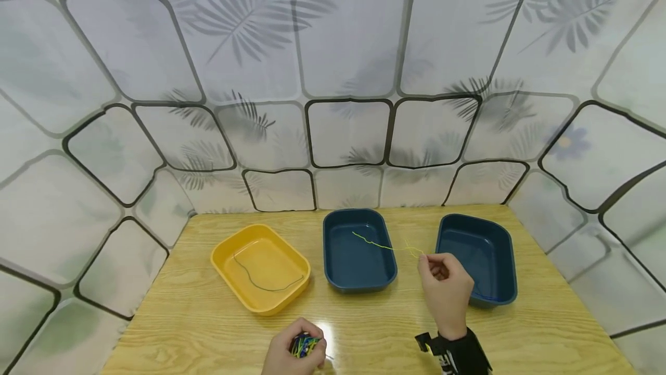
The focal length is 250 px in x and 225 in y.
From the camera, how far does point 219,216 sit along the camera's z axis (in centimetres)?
78.6

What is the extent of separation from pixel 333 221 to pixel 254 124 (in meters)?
0.357

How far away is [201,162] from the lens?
24.85 inches

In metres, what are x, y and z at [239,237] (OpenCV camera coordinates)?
(-0.240, 0.146, 0.648)

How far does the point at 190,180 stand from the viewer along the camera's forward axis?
68.1 centimetres

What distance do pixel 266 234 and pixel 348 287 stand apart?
25.7 centimetres

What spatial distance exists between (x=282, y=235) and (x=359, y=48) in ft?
1.763

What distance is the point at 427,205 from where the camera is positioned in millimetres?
781

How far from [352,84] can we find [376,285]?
0.504 m

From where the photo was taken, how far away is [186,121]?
1.818ft

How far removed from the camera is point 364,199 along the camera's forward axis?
754mm

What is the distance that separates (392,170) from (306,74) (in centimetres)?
34.0

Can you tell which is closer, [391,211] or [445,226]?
[445,226]

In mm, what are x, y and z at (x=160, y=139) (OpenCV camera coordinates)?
(-411, -127, 599)

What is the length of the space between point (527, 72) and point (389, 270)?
1.859 ft

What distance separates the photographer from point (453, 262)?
40.8 centimetres

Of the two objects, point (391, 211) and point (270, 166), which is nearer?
point (270, 166)

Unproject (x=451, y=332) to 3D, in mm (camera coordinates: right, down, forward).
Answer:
(177, 239, 370)

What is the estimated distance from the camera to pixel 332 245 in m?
0.673

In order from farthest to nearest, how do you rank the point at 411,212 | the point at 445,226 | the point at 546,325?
the point at 411,212 > the point at 445,226 > the point at 546,325

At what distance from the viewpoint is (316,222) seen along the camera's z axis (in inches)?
30.17

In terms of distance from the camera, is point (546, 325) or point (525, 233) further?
point (525, 233)

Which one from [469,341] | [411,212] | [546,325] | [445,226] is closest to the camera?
[469,341]
